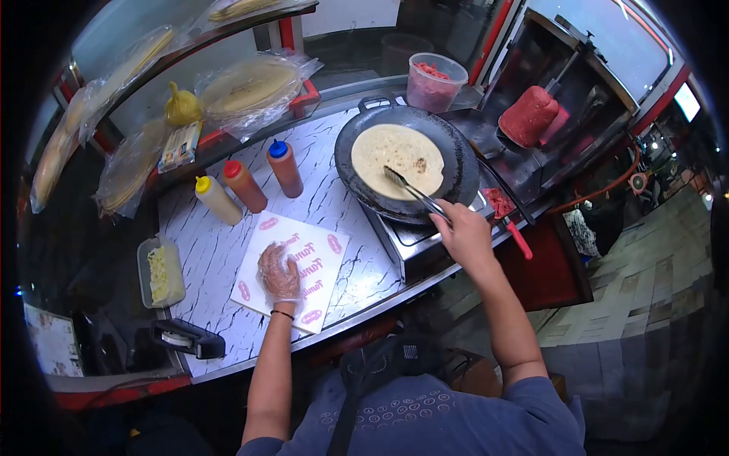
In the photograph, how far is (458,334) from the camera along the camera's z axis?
1543mm

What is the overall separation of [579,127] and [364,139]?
0.692 m

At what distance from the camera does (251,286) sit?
1.707 feet

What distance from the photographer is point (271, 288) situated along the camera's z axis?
47.2cm

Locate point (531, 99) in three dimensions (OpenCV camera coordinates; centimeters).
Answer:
(41.8, -36.0, 42.9)

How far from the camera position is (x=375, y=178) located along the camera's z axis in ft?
1.556

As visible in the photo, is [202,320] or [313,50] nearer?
[202,320]

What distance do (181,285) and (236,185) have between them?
335 millimetres

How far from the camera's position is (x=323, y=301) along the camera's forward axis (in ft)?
1.740

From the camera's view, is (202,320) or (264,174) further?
(264,174)

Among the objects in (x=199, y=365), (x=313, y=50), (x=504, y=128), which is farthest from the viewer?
(x=313, y=50)

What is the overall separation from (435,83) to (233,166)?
679 millimetres

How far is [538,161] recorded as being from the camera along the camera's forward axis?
2.178 feet

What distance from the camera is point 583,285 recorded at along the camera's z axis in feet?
2.141

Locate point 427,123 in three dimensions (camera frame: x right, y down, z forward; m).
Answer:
(0.140, -0.294, 0.545)

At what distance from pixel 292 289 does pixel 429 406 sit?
1.190ft

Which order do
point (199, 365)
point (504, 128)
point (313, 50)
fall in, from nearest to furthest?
point (199, 365), point (504, 128), point (313, 50)

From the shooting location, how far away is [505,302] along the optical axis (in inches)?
12.92

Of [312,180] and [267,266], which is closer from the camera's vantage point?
[267,266]

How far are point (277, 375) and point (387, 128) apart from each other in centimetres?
60.5

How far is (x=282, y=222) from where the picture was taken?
0.577 metres

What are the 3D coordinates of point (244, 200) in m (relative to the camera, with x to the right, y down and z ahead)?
(-0.316, -0.089, 0.505)

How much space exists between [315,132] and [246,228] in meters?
0.371
